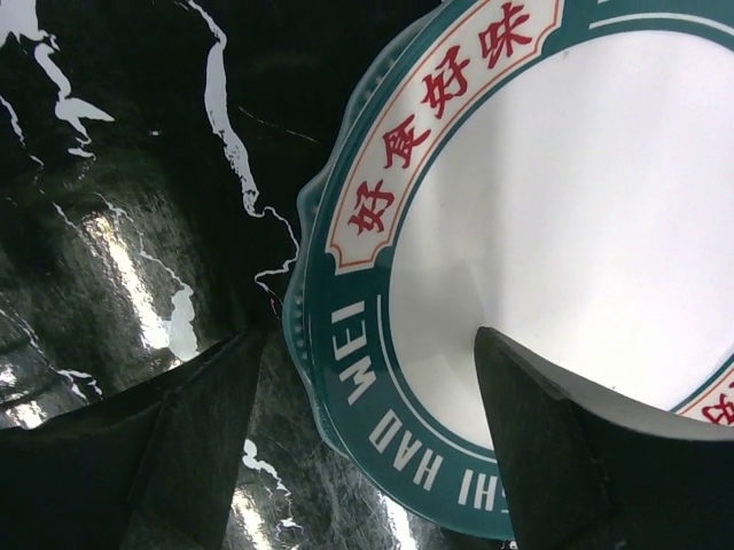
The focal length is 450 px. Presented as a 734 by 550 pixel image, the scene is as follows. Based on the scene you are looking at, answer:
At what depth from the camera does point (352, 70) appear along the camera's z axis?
0.422 ft

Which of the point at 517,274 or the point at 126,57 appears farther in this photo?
the point at 517,274

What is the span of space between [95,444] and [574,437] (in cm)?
7.6

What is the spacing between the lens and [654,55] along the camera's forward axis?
0.126m

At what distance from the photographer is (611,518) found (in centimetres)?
6.7

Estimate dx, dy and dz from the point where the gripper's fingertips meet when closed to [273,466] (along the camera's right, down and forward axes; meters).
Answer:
(-0.037, 0.054, 0.026)

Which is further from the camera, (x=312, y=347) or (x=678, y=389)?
(x=678, y=389)

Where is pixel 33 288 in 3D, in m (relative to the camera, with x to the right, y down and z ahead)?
(-0.102, 0.002, 0.134)

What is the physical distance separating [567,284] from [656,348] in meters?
0.049

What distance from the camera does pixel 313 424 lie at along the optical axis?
0.564 feet

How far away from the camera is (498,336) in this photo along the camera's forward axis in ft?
0.432

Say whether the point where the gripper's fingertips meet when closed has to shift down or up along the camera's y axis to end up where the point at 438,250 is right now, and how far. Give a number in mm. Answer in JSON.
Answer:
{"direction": "up", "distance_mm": 28}

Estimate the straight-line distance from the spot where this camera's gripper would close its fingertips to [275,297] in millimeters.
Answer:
33

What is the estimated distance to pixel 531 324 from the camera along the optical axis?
0.158 meters

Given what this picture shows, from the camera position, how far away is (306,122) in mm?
132

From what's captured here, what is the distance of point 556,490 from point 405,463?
0.073 m

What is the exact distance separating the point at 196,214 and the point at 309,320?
4.9cm

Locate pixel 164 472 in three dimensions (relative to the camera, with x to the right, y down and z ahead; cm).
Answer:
(-3.8, 3.5, 8.1)

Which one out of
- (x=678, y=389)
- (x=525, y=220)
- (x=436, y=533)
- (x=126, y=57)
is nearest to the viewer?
(x=126, y=57)

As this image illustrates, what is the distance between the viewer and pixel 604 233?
0.494 ft

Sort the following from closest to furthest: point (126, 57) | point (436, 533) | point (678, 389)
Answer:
point (126, 57)
point (678, 389)
point (436, 533)

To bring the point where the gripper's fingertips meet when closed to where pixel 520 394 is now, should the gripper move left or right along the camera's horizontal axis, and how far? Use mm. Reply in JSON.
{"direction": "right", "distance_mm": 37}

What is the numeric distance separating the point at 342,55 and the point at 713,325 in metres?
0.164

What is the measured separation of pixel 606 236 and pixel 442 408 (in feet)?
0.266

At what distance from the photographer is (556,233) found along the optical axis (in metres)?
0.147

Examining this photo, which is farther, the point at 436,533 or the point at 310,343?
the point at 436,533

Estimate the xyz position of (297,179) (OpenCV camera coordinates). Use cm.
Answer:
(-2.3, -3.1, 13.7)
